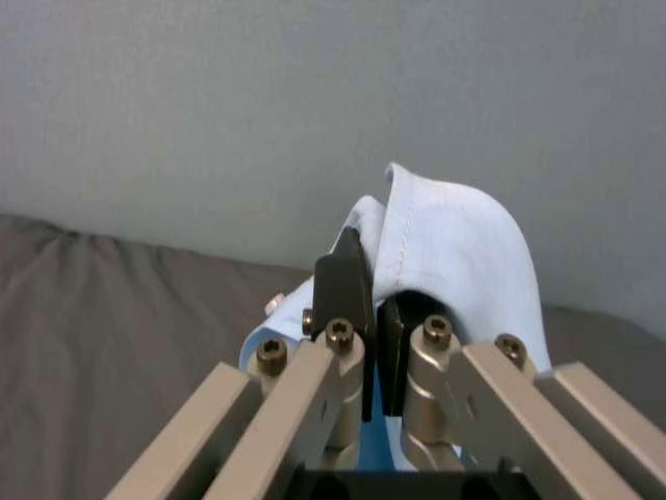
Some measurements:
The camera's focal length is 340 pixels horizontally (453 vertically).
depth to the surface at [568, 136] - 393 mm
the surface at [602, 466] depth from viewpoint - 56 mm
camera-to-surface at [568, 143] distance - 398 mm
